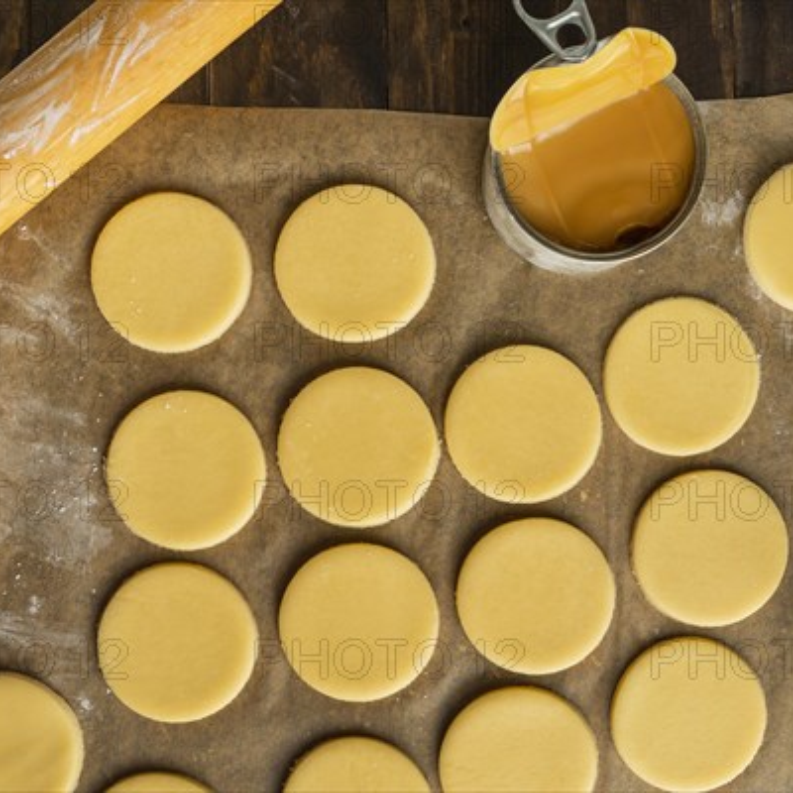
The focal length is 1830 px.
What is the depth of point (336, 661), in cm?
62.8
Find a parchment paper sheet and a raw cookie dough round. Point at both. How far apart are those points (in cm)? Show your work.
Parchment paper sheet: pixel (488, 298), depth ~ 63.7 cm
Raw cookie dough round: pixel (171, 272), depth ~ 63.0 cm
Offset in the image plane ~ 11.0 cm
Depth offset = 63.7 - 63.0 = 0.7 cm
Total distance = sqrt(offset in the image plane**2 + depth offset**2) = sqrt(11.0**2 + 0.7**2) = 11.0 cm
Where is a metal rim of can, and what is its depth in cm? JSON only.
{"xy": [583, 258], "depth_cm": 59.9}
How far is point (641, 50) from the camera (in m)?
0.590
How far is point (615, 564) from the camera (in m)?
0.638
